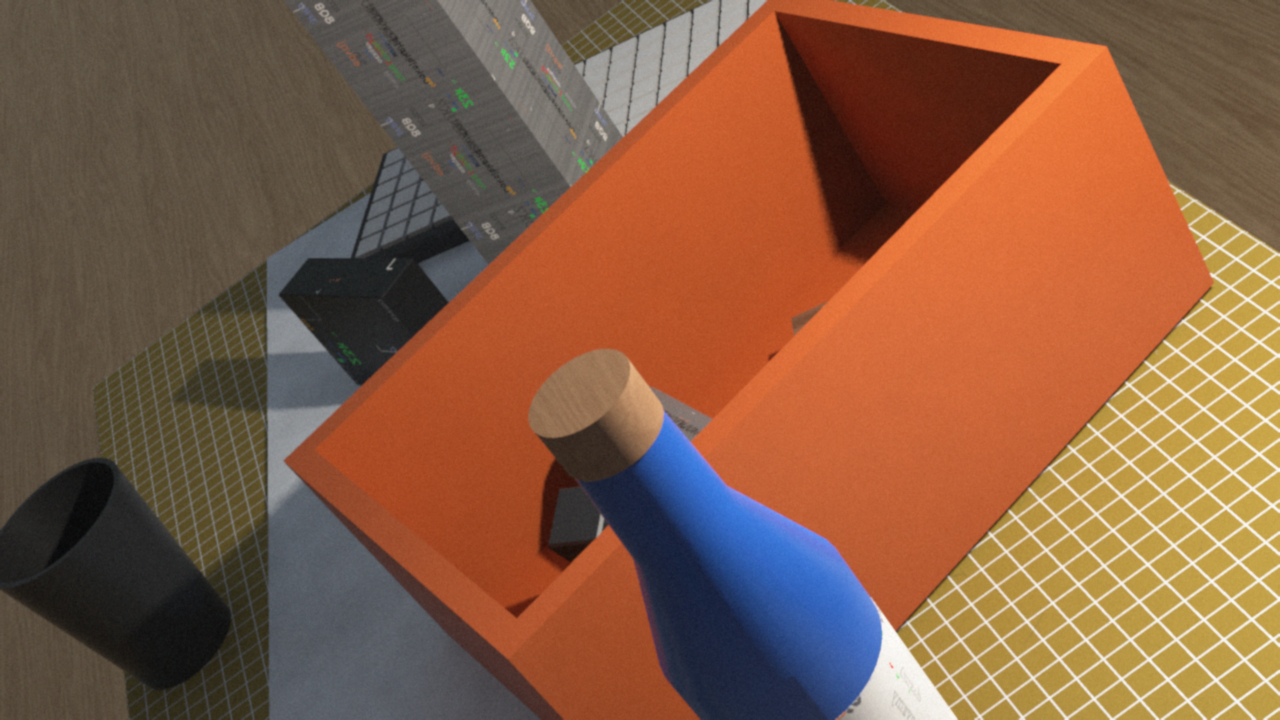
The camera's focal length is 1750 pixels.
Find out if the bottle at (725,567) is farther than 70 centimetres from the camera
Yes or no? No
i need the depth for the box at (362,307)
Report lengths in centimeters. 89.7
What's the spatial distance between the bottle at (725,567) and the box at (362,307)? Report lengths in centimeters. 47.6
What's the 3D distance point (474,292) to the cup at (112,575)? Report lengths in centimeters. 23.7
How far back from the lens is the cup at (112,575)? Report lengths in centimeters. 82.1
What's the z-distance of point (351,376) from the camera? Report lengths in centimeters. 97.6
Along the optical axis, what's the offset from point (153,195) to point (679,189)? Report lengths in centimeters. -244.0
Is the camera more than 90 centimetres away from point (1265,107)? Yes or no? Yes
